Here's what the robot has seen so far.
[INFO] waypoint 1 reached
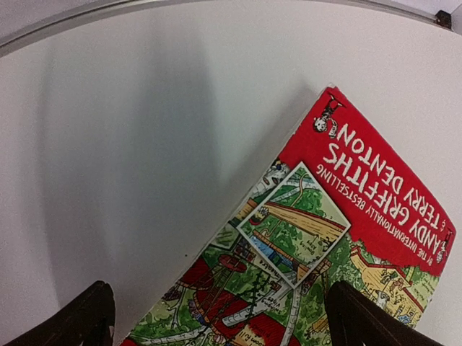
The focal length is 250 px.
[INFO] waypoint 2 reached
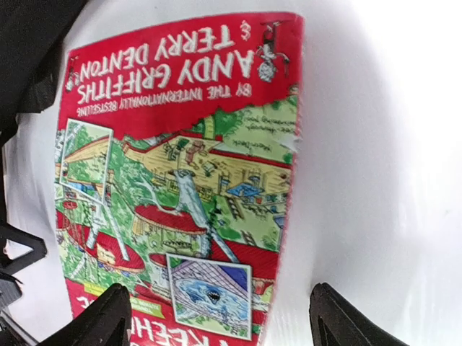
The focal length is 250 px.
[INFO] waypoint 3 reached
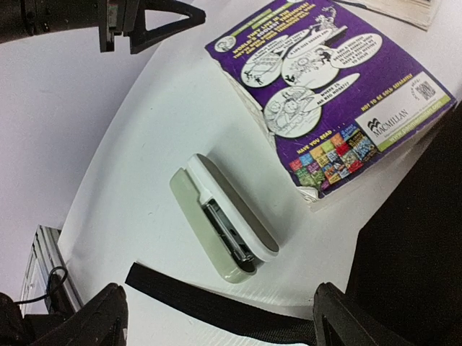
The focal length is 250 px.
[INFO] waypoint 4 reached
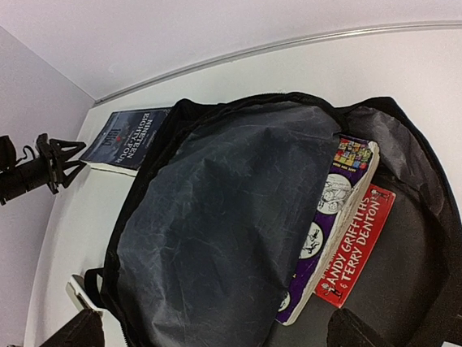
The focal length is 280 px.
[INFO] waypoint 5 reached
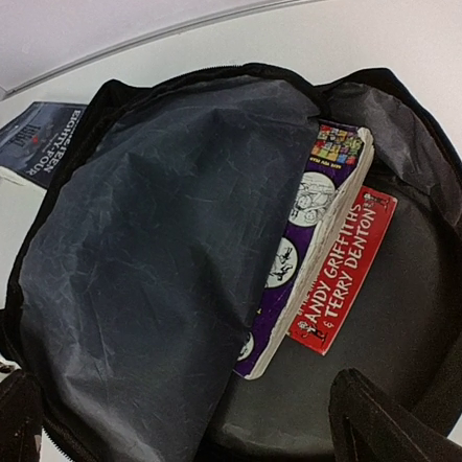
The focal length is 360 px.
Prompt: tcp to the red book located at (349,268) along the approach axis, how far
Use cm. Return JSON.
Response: {"result_cm": 13.8}

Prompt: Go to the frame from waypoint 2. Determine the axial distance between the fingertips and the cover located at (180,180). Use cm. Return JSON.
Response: {"result_cm": 2.4}

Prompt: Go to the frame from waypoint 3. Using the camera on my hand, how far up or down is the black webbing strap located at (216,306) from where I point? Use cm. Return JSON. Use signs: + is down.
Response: {"down_cm": 8.9}

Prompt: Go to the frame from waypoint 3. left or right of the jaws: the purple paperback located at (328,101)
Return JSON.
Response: {"result": "right"}

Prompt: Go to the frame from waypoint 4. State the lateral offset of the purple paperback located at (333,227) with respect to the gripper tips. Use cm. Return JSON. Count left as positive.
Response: {"left_cm": -10.2}

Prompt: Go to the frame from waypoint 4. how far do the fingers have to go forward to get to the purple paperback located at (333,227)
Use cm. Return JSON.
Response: {"result_cm": 14.1}

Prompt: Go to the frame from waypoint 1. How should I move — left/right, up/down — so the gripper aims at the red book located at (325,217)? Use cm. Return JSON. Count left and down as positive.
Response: {"left_cm": -3.9, "down_cm": -2.8}

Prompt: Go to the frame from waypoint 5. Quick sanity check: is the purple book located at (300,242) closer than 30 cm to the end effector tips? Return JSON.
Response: {"result": true}

